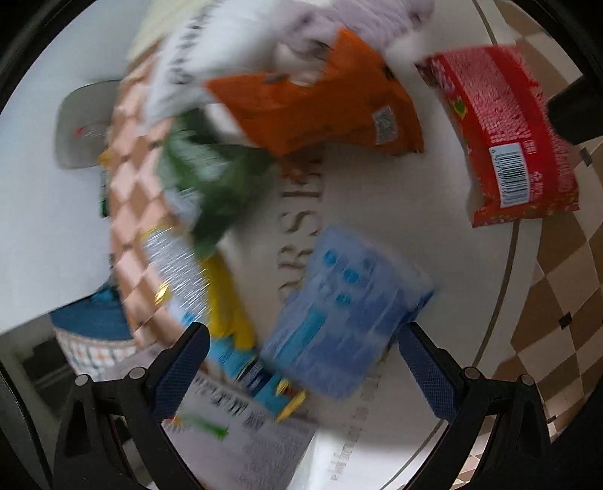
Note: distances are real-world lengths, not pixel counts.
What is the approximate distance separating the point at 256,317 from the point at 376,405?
147 millimetres

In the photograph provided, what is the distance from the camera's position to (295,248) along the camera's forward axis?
6.98 inches

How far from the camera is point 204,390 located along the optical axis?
10.25 inches

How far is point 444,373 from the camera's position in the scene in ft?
0.219

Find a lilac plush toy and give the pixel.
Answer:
[361,22]

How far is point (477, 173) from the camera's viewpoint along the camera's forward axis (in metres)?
0.114

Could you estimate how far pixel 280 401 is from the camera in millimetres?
220

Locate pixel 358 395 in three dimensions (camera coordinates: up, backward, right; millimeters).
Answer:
(-133, -187, 53)

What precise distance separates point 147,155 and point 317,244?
0.834 feet

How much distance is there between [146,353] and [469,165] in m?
0.506

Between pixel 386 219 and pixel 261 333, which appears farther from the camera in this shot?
pixel 261 333

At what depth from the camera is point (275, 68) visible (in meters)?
0.144

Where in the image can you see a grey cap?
(83,124)

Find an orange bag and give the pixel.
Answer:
[320, 109]

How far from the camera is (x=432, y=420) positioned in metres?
0.162

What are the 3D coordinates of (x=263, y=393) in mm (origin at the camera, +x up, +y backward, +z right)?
(-154, -225, -45)

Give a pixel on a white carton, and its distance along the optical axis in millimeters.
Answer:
[241, 437], 203 millimeters

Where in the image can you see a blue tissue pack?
(347,313)

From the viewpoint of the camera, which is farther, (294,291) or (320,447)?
(320,447)

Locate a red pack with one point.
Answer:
(512, 132)

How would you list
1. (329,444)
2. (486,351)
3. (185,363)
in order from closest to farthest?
(185,363)
(486,351)
(329,444)

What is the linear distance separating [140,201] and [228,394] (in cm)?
29.0

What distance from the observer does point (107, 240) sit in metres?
0.845
